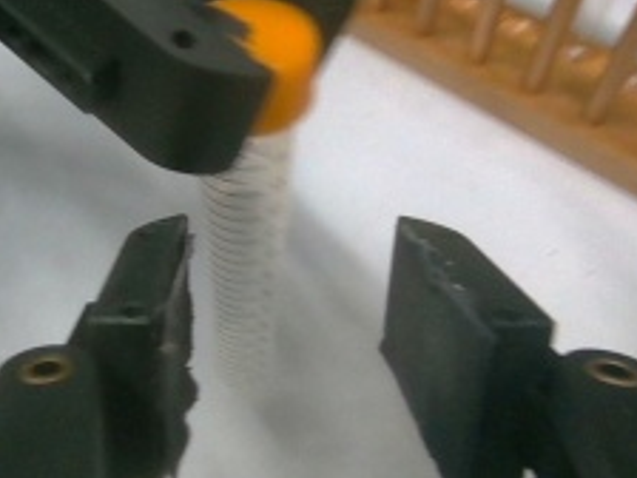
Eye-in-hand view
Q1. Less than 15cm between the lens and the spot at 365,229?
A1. No

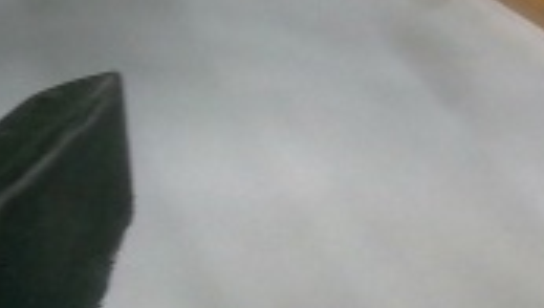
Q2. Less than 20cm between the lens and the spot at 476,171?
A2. No

